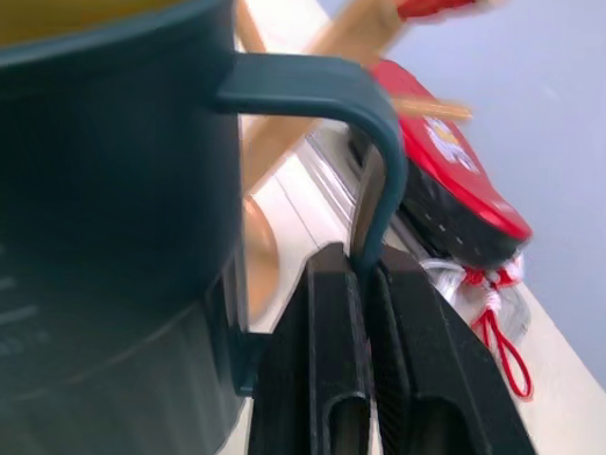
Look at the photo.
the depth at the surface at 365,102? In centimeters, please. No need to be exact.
6 centimeters

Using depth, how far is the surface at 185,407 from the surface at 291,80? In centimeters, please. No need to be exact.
7 centimeters

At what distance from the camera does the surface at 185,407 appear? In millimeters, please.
92 millimeters

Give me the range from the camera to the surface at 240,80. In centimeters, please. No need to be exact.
7 centimeters

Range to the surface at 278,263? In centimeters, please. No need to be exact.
33 centimeters

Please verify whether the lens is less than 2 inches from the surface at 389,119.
no

